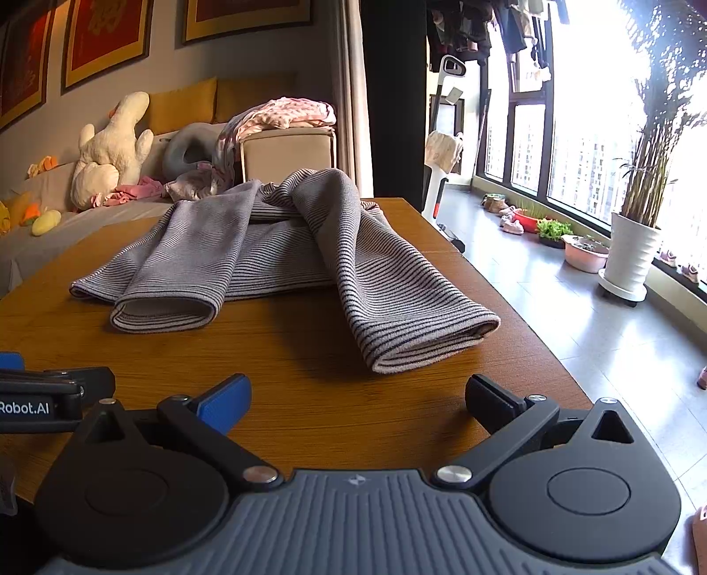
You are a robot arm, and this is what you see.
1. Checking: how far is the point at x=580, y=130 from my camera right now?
The depth is 186.0 centimeters.
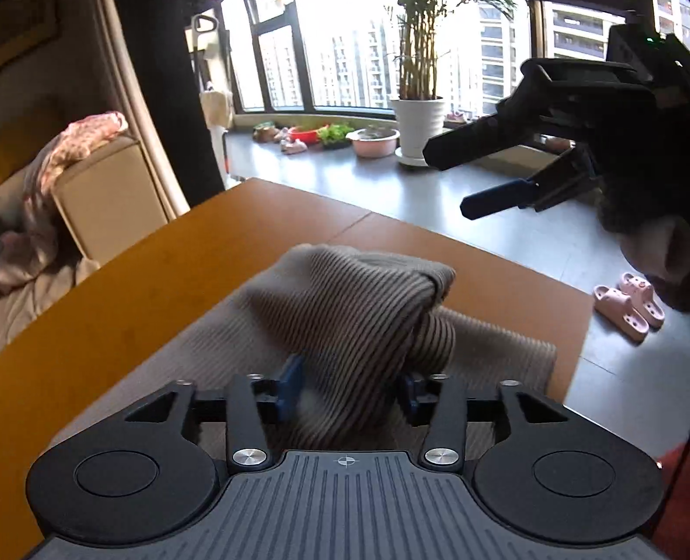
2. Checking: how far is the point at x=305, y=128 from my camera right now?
The depth is 262.2 centimeters.
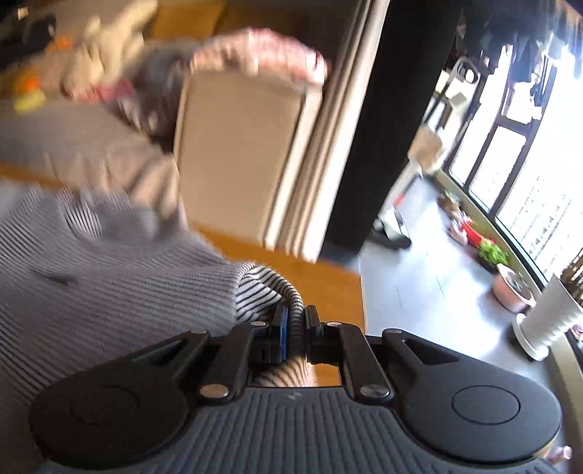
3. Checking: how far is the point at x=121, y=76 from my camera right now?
The depth is 81.2 centimeters.
